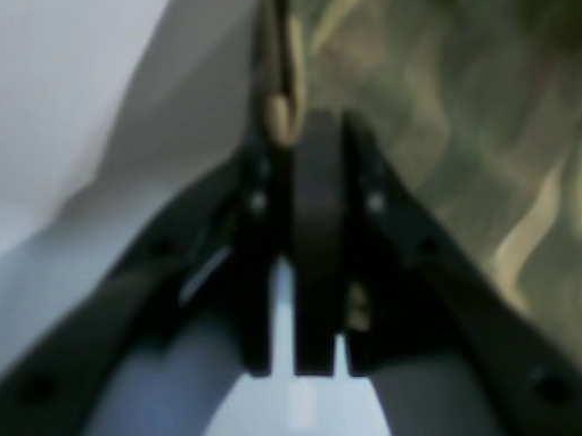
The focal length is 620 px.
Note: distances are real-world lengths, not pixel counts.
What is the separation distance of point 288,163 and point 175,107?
0.039m

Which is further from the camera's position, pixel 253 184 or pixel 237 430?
pixel 237 430

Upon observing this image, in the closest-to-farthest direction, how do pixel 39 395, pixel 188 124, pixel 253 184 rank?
pixel 39 395 → pixel 253 184 → pixel 188 124

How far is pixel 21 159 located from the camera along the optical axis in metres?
0.125

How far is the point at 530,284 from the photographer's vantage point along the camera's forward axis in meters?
0.163

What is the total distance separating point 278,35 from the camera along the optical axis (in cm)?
13.3

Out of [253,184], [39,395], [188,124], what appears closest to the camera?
[39,395]

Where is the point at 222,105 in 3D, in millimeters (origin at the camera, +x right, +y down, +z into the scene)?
(-15, -25, 135)

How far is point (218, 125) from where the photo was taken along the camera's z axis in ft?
0.444

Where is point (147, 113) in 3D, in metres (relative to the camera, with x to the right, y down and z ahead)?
(-0.030, -0.022, 0.131)

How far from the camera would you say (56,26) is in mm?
124

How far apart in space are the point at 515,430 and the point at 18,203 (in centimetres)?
10.4

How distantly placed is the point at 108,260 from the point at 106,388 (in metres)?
0.071

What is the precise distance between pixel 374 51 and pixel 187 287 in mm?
83

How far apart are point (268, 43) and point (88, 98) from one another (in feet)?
0.130

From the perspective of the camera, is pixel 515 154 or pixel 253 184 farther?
pixel 515 154

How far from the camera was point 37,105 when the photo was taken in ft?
0.408

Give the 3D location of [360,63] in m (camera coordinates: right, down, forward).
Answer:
(0.016, -0.035, 0.139)

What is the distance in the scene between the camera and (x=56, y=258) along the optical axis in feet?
0.422

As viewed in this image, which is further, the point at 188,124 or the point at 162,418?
the point at 188,124

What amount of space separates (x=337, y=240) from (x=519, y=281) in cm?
8.3

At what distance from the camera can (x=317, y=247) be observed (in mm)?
98

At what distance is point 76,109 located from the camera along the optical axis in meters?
0.127
